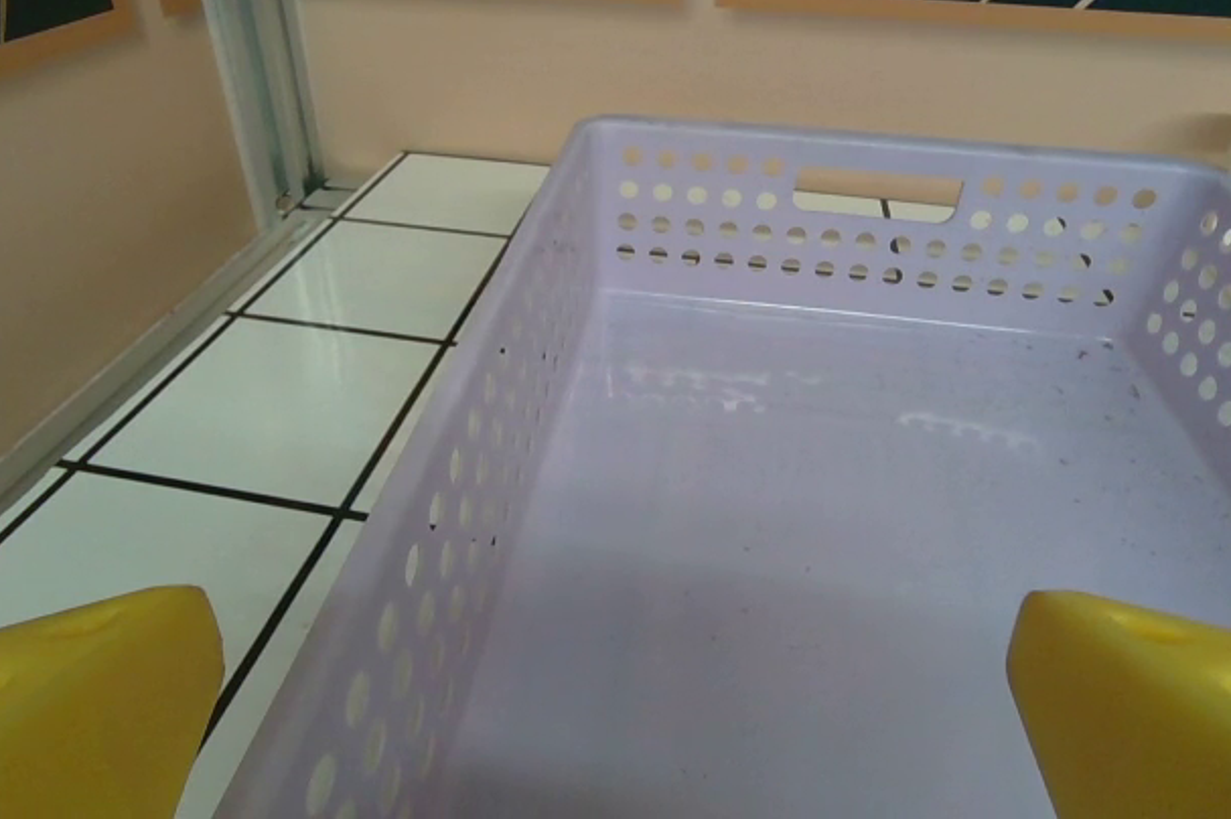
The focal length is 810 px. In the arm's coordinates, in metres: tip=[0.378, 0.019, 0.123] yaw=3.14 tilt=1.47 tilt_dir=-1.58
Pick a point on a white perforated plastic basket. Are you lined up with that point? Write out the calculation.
White perforated plastic basket: pixel (753, 455)
Going straight down, the gripper lands: below the image
Error right in the image ≈ 0.055 m
Error up in the image ≈ 0.158 m
Image right, in the arm's axes = (cos(yaw), sin(yaw)) = (cos(3.14), sin(3.14)) = (-1.000, 0.002)
Image up, in the arm's axes = (-sin(yaw), cos(yaw)) = (-0.002, -1.000)
Move = error right * image right + error up * image up = 0.055 * (-1.000, 0.002) + 0.158 * (-0.002, -1.000) = (-0.055, -0.158) m
New position = tip + move = (0.378, 0.019) + (-0.055, -0.158) = (0.323, -0.139) m
Distance to move = sqrt((-0.055)^2 + (-0.158)^2) = 0.167 m
Lined up (within 0.02 m)? 0.167 >= 0.02, so no
